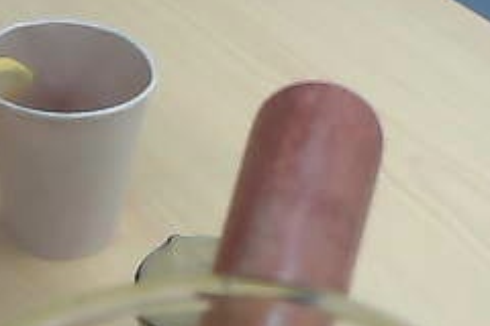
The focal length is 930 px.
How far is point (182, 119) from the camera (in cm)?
54.6
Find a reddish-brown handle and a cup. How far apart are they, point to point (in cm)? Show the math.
Reddish-brown handle: pixel (299, 206), depth: about 10.5 cm
Cup: pixel (62, 139), depth: about 38.5 cm
Gap in the image plane: about 10.8 cm
Depth gap = 38.5 - 10.5 = 28.0 cm
Total distance = sqrt(gap in the image plane^2 + depth gap^2) = sqrt(10.8^2 + 28.0^2) = 30.0 cm
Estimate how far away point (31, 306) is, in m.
0.42
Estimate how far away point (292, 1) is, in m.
0.68
